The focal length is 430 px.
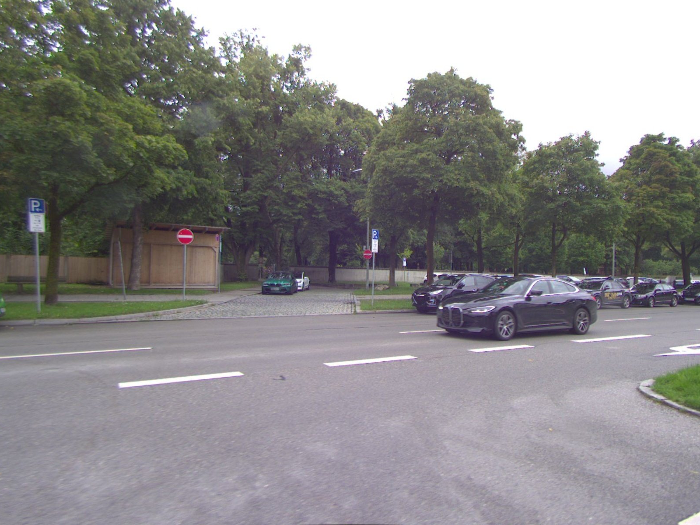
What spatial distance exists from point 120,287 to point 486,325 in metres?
18.3

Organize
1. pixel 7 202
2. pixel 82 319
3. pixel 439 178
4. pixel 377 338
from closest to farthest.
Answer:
pixel 377 338
pixel 82 319
pixel 439 178
pixel 7 202

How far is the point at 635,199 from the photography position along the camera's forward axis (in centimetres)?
2745

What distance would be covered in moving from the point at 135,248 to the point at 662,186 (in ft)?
103

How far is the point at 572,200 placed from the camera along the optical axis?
890 inches

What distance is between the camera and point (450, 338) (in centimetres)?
944

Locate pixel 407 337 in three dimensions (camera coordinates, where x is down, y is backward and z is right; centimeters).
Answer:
(159, -943, 127)

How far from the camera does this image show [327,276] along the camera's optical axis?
1704 inches

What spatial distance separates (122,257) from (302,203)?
14.5 m

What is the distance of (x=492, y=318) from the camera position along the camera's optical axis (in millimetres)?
10142

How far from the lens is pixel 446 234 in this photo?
7588 cm

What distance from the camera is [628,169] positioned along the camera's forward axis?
2935cm

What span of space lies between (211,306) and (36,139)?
300 inches

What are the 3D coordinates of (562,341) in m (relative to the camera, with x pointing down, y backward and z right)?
(1.63, -9.16, 4.55)

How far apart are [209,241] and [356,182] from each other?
1312cm

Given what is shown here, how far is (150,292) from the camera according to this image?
829 inches

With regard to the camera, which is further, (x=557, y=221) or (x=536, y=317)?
(x=557, y=221)

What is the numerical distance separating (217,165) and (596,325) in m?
20.5

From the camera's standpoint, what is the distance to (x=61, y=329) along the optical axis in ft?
35.0

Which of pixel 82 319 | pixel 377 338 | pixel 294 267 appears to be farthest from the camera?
pixel 294 267

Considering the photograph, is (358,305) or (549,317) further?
(358,305)

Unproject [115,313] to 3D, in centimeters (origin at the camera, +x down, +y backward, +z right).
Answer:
(153, -1370, -742)

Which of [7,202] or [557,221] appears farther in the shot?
[557,221]
